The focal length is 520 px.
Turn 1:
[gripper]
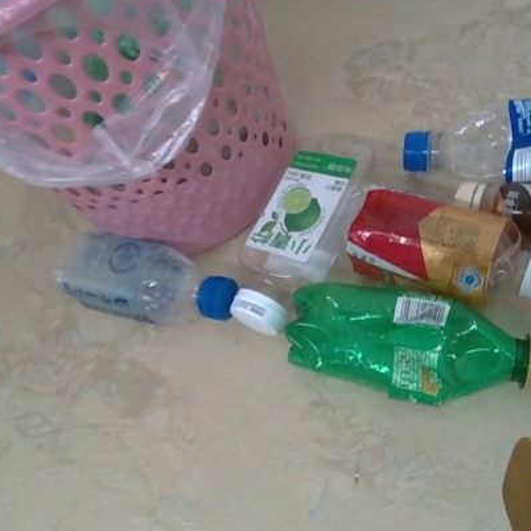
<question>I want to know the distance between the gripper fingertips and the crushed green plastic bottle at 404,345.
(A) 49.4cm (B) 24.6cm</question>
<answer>B</answer>
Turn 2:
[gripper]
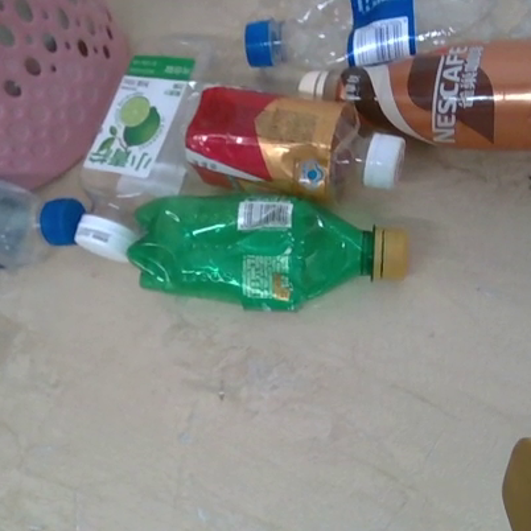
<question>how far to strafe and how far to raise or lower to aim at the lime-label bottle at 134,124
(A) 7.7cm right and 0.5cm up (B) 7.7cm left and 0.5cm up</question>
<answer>B</answer>
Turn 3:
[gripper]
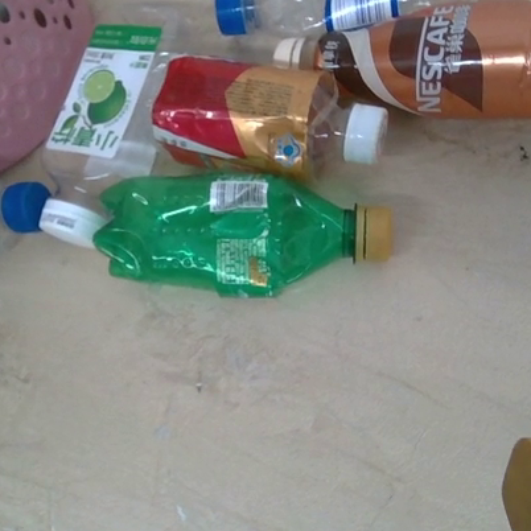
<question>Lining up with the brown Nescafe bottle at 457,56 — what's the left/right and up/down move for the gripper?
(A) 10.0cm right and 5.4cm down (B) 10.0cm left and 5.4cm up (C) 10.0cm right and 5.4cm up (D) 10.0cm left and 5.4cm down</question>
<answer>C</answer>
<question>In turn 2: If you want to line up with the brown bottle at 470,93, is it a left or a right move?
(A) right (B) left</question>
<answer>A</answer>
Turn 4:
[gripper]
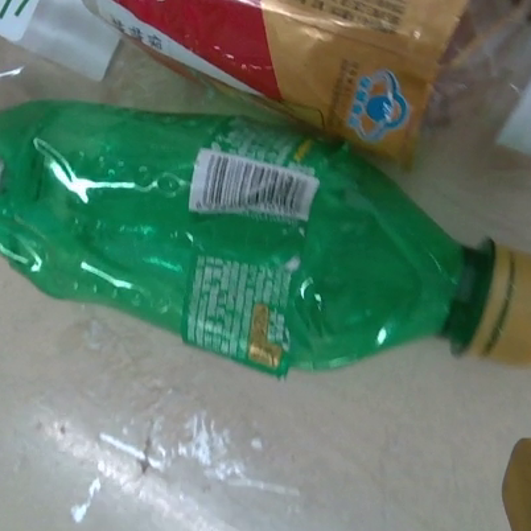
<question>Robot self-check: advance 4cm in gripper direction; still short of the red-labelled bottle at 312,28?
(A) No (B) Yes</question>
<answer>B</answer>
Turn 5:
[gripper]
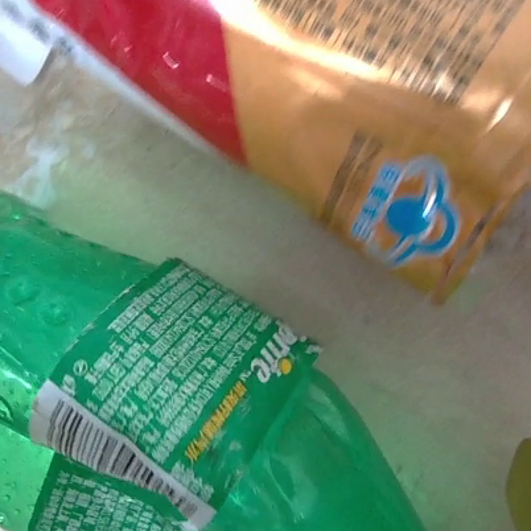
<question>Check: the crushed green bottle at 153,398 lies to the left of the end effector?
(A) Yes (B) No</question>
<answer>A</answer>
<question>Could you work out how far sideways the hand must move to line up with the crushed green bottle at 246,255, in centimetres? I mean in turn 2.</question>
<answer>0.1cm left</answer>
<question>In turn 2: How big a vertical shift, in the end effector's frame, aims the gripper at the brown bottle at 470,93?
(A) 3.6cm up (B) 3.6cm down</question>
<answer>A</answer>
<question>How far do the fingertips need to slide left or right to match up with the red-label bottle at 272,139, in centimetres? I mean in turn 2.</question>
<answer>1.3cm right</answer>
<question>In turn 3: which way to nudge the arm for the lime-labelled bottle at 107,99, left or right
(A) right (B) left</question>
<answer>B</answer>
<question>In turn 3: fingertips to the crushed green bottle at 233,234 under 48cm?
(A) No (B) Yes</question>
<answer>B</answer>
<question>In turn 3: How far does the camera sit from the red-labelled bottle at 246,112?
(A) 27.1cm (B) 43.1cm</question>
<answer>A</answer>
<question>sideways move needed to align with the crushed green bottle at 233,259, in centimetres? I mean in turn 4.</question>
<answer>0.4cm left</answer>
